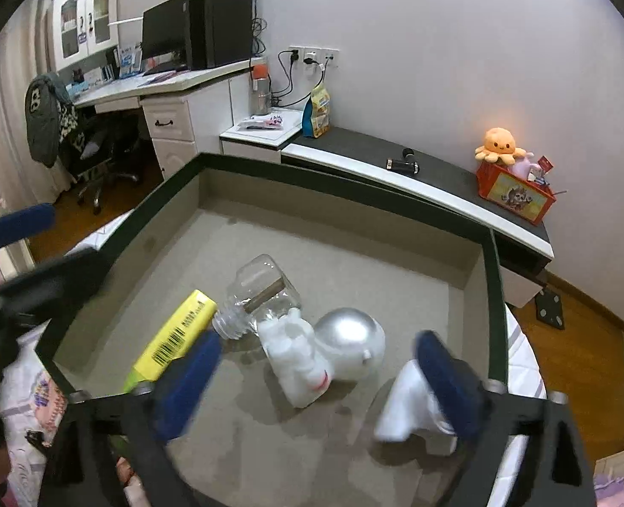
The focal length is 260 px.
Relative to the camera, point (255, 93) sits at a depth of 107.0 cm.
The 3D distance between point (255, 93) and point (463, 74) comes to 93.9 cm.
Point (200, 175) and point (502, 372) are 29.8 cm apart.
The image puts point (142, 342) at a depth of 16.2 cm.
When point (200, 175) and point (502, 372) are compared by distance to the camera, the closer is point (502, 372).
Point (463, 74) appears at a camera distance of 75.1 cm.
